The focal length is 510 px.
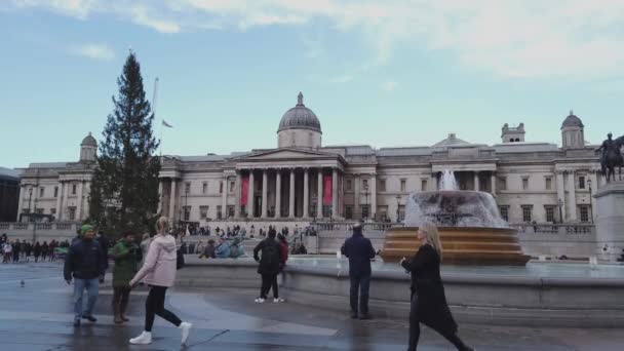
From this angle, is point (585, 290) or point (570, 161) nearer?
point (585, 290)

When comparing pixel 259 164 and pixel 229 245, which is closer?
pixel 229 245

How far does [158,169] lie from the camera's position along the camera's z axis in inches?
1242

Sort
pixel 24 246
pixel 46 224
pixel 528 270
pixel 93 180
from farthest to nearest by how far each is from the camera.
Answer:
1. pixel 46 224
2. pixel 24 246
3. pixel 93 180
4. pixel 528 270

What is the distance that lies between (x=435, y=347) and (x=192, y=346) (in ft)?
12.2

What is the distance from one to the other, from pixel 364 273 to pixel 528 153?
2777 inches

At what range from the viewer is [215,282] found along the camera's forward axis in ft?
56.0

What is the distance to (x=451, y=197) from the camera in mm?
17469

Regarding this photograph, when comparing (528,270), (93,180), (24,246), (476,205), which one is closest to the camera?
(528,270)

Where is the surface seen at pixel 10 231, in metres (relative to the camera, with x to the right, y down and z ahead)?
(-39.76, 7.38, 67.31)

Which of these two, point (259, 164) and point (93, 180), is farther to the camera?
point (259, 164)

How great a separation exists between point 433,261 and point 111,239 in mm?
25852

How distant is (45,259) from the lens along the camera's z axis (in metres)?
45.4

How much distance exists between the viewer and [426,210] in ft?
58.2

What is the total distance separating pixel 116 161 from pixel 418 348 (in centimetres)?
2675

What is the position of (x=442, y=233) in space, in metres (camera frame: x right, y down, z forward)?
(3.95, 1.75, 15.40)

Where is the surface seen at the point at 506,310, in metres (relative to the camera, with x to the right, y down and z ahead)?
(3.74, 2.60, 9.82)

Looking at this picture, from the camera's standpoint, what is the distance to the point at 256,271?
17.1m

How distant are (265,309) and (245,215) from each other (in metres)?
61.9

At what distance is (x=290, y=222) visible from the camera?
68.2m

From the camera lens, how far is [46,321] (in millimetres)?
9906

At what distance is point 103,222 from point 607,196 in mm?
29690

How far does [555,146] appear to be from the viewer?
79.6m
